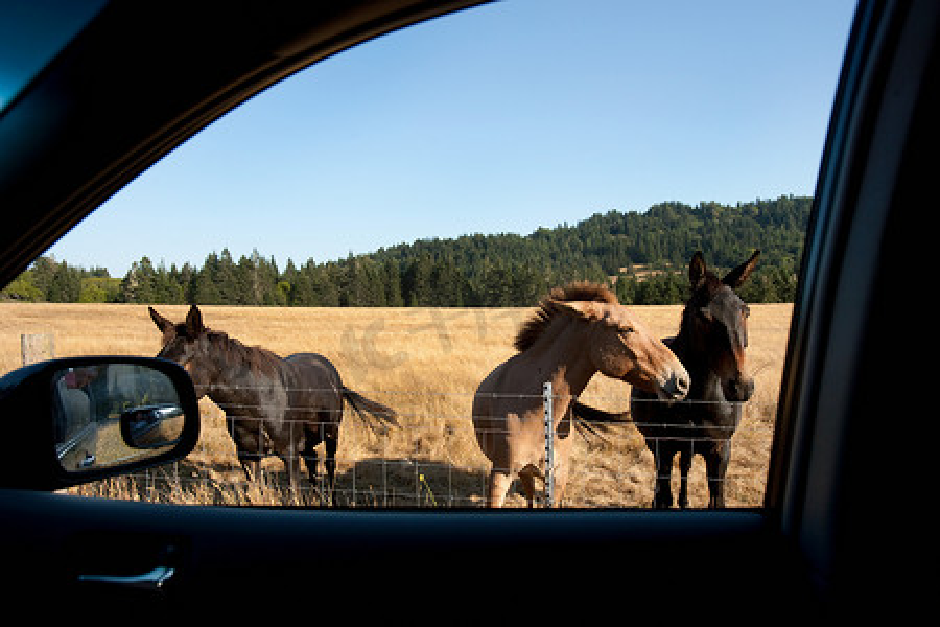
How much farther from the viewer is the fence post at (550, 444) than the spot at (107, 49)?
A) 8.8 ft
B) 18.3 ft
A) 8.8 ft
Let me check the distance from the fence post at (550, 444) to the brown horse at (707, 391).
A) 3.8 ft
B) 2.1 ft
A) 3.8 ft
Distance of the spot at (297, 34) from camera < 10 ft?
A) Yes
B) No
A) Yes
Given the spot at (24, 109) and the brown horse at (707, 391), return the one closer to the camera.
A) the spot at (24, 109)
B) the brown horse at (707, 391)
A) the spot at (24, 109)
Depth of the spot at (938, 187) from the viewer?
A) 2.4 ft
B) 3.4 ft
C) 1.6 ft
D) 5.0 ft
D) 5.0 ft
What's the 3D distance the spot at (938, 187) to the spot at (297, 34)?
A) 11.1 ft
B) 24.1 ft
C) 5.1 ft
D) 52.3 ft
C) 5.1 ft
